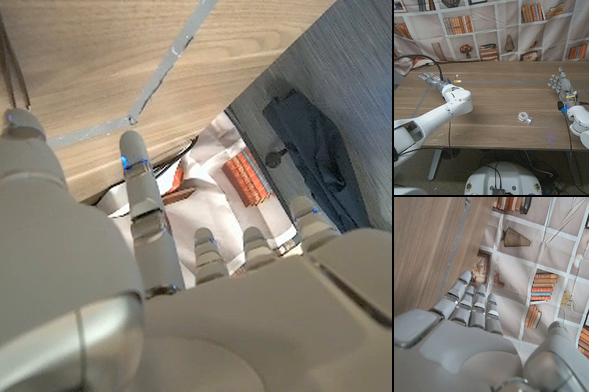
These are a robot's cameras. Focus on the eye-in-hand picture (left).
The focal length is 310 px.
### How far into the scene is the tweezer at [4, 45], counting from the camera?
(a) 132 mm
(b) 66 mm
(a)

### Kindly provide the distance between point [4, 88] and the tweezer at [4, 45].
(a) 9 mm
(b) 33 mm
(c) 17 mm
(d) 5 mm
(b)

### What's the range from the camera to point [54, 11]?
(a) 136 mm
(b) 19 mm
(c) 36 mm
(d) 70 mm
(a)

